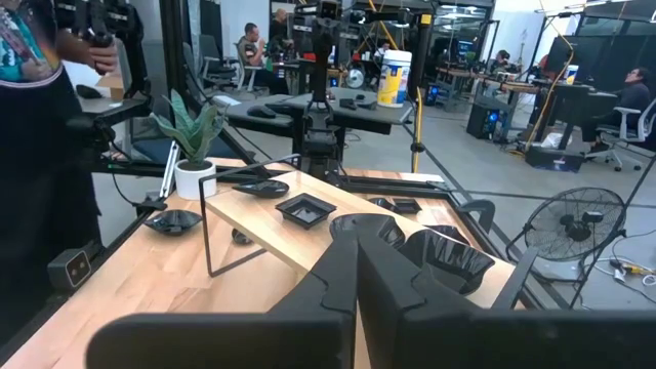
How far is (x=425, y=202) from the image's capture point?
0.893 m

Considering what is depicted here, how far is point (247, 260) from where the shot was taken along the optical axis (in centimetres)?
60.2

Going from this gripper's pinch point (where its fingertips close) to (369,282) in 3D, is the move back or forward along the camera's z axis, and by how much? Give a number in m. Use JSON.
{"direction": "back", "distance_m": 0.025}

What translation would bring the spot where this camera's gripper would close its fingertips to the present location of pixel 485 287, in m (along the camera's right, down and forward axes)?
(0.145, 0.079, 0.211)

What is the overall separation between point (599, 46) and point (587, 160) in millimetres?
1296

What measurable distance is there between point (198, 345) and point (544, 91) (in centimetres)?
452.6

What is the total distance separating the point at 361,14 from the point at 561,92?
3236 mm

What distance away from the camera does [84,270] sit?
515 mm

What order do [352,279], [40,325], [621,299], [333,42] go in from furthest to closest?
[621,299]
[333,42]
[40,325]
[352,279]

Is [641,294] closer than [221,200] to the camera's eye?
No

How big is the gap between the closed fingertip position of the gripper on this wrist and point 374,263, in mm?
28

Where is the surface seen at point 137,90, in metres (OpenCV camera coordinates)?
(-0.606, -0.314, 1.071)

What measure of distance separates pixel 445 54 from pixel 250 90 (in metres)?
3.053

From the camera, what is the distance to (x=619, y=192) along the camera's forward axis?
10.925 feet

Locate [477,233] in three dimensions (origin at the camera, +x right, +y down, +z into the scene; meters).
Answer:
(0.341, 0.102, 0.741)

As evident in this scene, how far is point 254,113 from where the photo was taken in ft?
4.427

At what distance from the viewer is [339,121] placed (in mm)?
1193

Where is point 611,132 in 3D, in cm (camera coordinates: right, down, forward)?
(319.6, -61.0, 366.9)

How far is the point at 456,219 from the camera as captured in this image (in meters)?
0.814

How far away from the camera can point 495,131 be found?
4.612m

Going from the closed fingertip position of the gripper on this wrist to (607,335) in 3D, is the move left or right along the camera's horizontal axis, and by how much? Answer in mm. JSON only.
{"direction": "right", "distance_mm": 20}

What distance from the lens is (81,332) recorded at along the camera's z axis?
1.429 feet

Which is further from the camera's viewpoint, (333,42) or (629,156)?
(629,156)

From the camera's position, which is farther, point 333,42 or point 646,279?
point 646,279

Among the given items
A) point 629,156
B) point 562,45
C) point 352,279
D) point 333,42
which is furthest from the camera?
point 629,156

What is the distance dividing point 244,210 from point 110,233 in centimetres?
38.0

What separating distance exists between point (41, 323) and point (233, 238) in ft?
0.999
